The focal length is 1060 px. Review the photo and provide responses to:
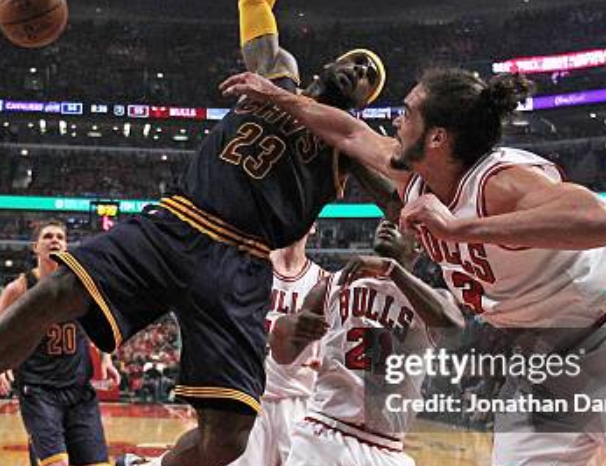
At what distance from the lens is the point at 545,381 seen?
341cm

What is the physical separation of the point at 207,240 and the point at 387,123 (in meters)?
30.4

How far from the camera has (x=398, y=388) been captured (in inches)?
178

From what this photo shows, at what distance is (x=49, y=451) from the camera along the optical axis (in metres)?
6.58

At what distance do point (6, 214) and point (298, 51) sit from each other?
11455mm

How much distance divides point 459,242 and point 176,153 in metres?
33.9

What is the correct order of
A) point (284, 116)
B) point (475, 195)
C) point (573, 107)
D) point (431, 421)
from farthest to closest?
1. point (573, 107)
2. point (431, 421)
3. point (284, 116)
4. point (475, 195)

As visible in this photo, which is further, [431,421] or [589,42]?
[589,42]

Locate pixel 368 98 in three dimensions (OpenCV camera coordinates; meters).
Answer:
(0.28, -0.57, 4.50)

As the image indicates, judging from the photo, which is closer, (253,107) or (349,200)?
(253,107)

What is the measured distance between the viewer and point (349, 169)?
4277mm

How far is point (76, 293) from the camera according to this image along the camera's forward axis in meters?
3.65

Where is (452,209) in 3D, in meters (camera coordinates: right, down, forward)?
(0.48, -0.08, 3.43)

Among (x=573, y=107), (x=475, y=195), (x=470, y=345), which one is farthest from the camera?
(x=573, y=107)

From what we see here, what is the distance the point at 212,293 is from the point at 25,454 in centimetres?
1099

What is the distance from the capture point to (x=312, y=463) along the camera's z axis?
13.8 feet

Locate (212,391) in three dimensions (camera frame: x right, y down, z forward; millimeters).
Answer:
(-329, 578, 3834)

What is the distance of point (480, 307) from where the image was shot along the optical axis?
12.1 feet

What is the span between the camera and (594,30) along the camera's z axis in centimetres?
3306

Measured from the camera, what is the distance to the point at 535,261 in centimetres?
339

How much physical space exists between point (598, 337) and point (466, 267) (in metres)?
0.48

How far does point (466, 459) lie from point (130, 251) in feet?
41.0

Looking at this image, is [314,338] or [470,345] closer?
[314,338]
